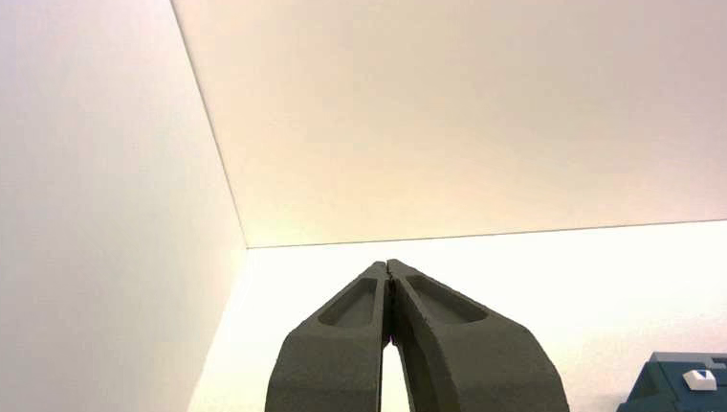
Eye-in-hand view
Operator: What depth does the camera see the spot at (137, 206) at in m? A rough figure will do. Return JSON.
Robot: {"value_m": 0.42}
Operator: Judging from the image, how far is the spot at (647, 290) from the spot at (50, 310) in m? A rough figure will do. Return JSON.
Robot: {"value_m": 0.66}
Operator: Tell me which of the spot at (466, 128) and the spot at (33, 409) is more distant from the lens. Return JSON.
Robot: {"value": "spot at (466, 128)"}
Operator: Find the distance between the spot at (647, 290) and the camera. [m] A rough figure will do. Return JSON.
Robot: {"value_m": 0.54}
